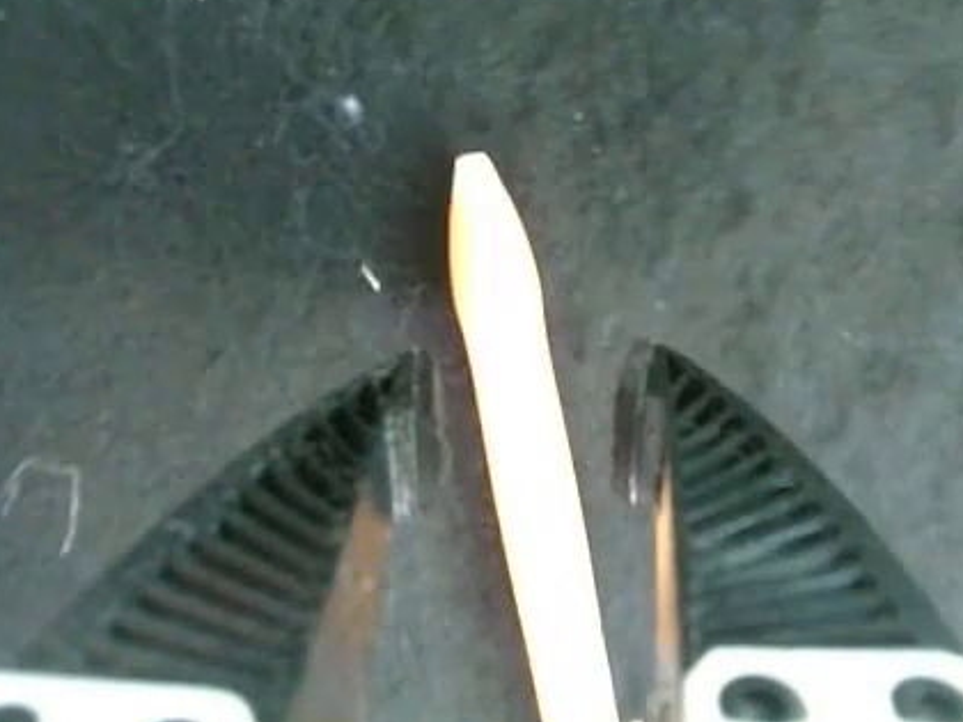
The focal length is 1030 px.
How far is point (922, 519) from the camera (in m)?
0.174
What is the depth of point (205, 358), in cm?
13.5
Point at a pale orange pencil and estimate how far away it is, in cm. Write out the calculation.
Location: (496, 269)
Endpoints: (490, 474), (571, 458)
Size in the image = √((571 − 490)² + (474 − 458)²) = 83 px
Real size ≈ 1.1 cm
Depth = focal length × real size ÷ size in the image = 1030 × 1.1 ÷ 83 = 13.7 cm
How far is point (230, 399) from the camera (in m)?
0.138
